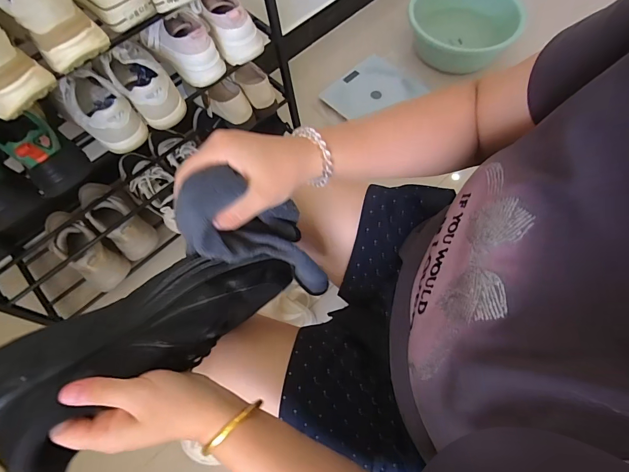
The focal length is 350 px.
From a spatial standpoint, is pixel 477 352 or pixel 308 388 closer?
pixel 477 352

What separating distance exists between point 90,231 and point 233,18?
0.551 metres

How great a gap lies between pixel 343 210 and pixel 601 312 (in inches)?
11.71

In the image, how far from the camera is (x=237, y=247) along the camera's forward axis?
298 millimetres

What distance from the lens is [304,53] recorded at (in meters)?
1.162

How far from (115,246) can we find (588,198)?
0.894m

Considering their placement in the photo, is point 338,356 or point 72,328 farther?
point 338,356

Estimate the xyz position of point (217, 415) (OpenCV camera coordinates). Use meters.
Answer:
(-0.076, 0.141, 0.277)

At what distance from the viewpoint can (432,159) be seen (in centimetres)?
34.9

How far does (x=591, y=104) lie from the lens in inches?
8.07

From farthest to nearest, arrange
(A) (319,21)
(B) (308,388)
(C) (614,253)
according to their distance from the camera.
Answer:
1. (A) (319,21)
2. (B) (308,388)
3. (C) (614,253)

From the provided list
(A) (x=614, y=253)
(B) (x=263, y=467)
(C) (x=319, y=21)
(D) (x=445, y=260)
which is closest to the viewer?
(A) (x=614, y=253)

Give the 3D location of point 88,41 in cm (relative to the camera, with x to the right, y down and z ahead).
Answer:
(-31.2, -26.8, 48.8)

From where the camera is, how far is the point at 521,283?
0.201 metres

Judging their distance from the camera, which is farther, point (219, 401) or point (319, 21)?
point (319, 21)

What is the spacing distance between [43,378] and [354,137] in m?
0.313

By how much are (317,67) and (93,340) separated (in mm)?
1143

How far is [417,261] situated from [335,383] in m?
0.156

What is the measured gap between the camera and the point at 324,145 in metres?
0.295

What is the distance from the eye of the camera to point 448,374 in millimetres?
208

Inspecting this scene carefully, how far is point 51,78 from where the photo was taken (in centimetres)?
48.3

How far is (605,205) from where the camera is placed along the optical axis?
18.6cm

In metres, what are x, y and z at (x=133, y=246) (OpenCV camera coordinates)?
(-0.431, 0.026, 0.843)
